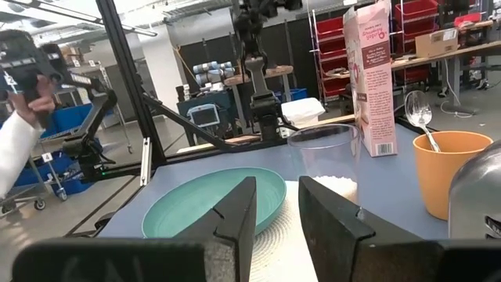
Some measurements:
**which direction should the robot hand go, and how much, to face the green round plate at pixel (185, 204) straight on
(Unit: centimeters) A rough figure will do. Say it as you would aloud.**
Fourteen centimetres left, twenty-three centimetres down

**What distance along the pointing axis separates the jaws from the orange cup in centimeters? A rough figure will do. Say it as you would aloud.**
Twenty centimetres

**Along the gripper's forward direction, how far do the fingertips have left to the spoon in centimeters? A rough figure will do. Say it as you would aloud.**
Twenty-four centimetres

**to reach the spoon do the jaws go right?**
Yes

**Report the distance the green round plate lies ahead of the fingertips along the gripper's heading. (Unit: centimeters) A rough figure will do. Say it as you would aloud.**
Thirty-two centimetres

